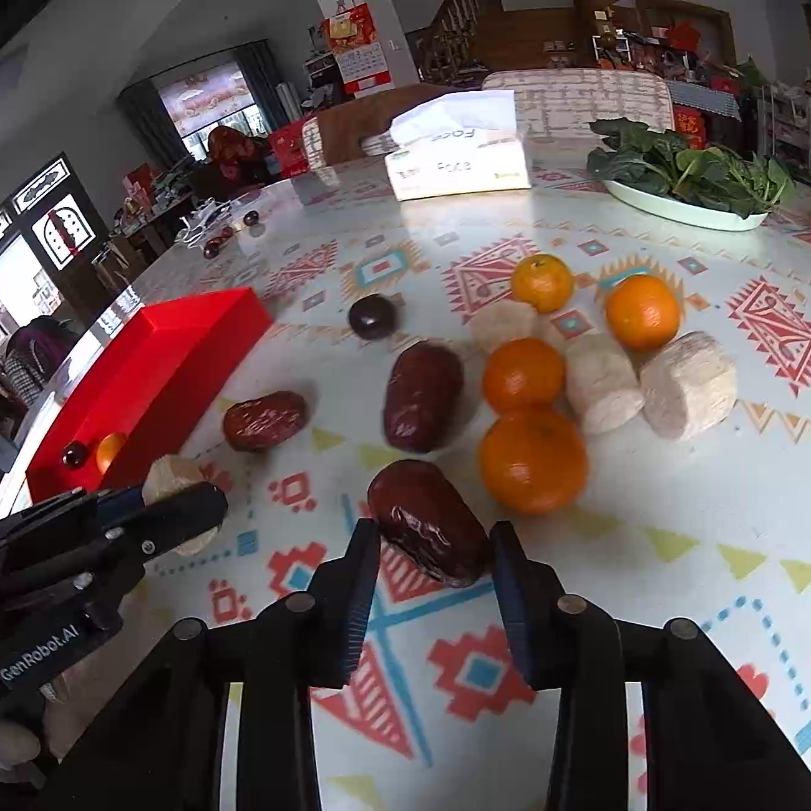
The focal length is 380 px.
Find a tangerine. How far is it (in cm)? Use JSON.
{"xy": [531, 457], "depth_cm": 11.4}
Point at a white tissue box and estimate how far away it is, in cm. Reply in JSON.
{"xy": [459, 161], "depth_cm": 29.6}
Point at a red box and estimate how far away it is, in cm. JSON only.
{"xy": [192, 367], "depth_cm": 20.7}
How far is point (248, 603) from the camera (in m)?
0.136
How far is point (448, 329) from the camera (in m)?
0.203
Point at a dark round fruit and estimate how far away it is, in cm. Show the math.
Position in the image: (372, 316)
Endpoints: (349, 323), (396, 311)
Size in pixels = √((396 − 349)² + (323 − 311)²) = 49 px
True size ≈ 2.6 cm
Distance = focal length × true size / size in pixels = 380 × 2.6 / 49 = 20.2 cm
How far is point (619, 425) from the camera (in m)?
0.135
